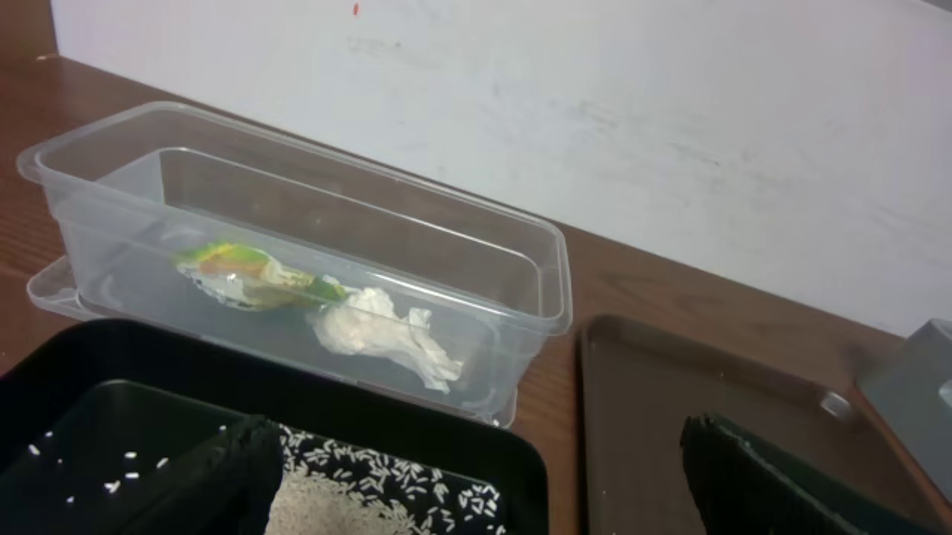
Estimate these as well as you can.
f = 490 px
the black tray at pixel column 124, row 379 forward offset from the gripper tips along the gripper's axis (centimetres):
14
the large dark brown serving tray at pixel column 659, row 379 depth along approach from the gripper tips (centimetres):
27
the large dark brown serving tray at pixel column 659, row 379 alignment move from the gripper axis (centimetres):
16 right, 20 down
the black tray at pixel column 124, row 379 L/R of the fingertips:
left
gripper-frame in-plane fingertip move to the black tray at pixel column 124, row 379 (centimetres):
20 left, 10 down
